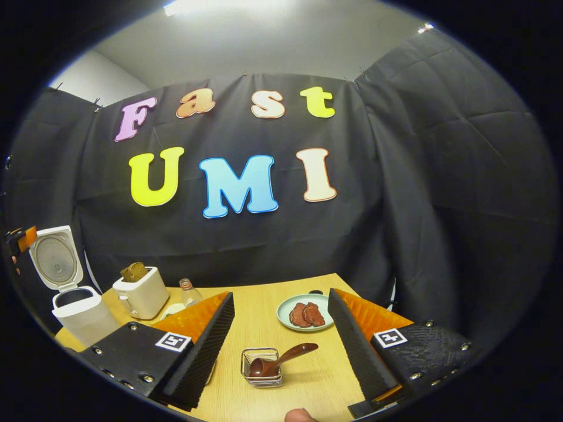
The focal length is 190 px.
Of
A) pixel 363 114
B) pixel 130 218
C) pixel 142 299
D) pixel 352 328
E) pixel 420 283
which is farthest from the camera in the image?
pixel 363 114

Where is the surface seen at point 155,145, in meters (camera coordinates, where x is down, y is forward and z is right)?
(-0.403, 0.793, -0.674)

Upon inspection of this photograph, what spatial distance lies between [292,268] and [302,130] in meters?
0.789

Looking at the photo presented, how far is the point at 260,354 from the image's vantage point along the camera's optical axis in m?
0.279

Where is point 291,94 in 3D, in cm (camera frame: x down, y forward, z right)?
(-77.3, 91.3, 6.3)

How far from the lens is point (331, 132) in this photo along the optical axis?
919 millimetres

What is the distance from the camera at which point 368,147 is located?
89.9cm

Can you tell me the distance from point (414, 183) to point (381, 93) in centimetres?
62.3

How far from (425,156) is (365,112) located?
1.730 feet

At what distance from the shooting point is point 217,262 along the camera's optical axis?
85.8cm

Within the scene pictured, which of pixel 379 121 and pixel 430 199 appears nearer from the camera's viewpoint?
pixel 430 199

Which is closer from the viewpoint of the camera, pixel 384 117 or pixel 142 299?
pixel 142 299

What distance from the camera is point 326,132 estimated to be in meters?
0.917

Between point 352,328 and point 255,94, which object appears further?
point 255,94

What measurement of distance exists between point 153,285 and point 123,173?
2.337 ft

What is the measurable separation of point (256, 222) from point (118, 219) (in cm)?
80.0

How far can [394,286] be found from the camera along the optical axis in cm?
77.5

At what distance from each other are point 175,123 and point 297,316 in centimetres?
114.6

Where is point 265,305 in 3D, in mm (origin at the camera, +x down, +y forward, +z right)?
(388, 611, -55)

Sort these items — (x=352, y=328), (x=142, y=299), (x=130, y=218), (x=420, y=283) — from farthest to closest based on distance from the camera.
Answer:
(x=130, y=218) → (x=420, y=283) → (x=142, y=299) → (x=352, y=328)

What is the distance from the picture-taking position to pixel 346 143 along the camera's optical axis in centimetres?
92.0

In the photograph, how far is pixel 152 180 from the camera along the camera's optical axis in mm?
803

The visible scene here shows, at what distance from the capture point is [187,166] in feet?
2.745
